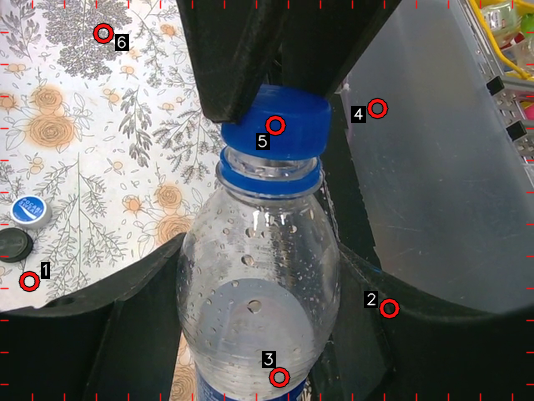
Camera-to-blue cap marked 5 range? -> about 79 mm
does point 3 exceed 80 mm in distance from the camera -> yes
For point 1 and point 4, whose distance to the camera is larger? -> point 4
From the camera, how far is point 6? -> about 413 mm
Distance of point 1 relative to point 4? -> about 514 mm
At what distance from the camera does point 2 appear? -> about 73 mm
